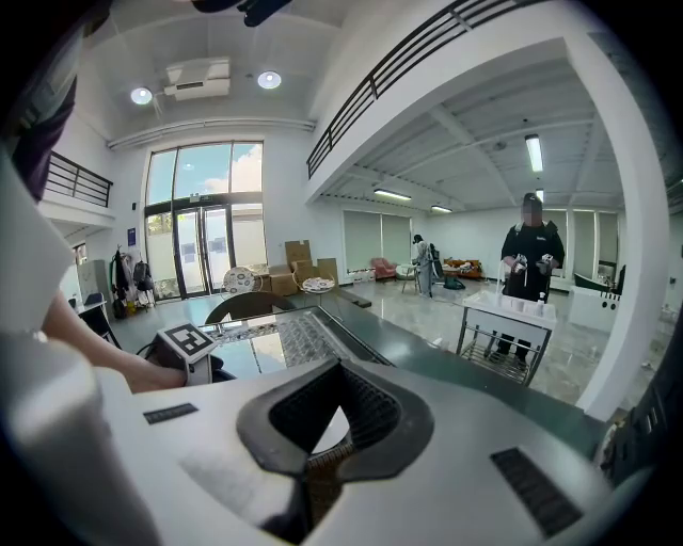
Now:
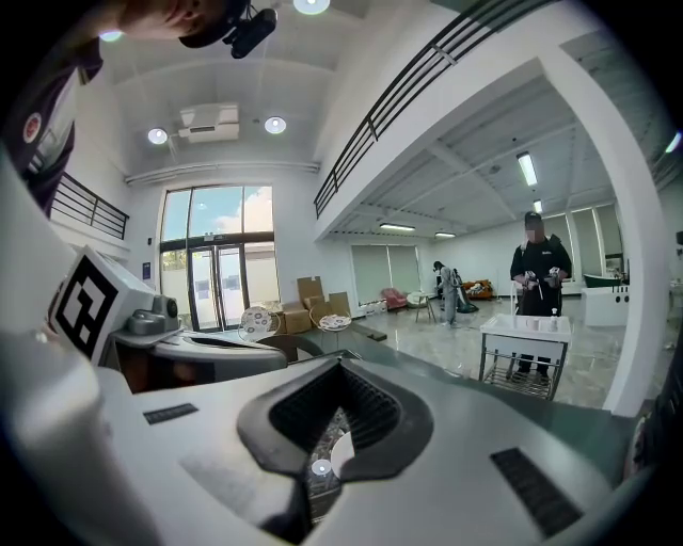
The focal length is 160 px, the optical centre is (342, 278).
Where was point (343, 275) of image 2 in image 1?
[333, 241]
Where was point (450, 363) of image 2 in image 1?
[430, 334]
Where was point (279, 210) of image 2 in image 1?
[269, 170]
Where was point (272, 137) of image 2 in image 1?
[265, 92]
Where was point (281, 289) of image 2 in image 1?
[268, 252]
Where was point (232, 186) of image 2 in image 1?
[220, 144]
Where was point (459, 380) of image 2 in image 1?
[437, 354]
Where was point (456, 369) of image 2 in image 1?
[435, 340]
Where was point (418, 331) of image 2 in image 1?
[403, 301]
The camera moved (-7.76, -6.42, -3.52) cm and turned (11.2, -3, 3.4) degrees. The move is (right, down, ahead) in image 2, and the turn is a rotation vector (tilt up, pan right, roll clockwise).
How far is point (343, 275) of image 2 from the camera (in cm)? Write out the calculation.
Same point in image 1: (333, 241)
Lens distortion: small
Corrected for the turn = (333, 241) rotated by (-11.2, 3, -3.4) degrees = (340, 273)
Shift in x = 340 - 343 = -3 px, too small to triangulate
Depth by eye ≈ 438.5 cm
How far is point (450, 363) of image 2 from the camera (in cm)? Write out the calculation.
Same point in image 1: (430, 334)
Lens distortion: too large to triangulate
Depth by eye ≈ 160.9 cm
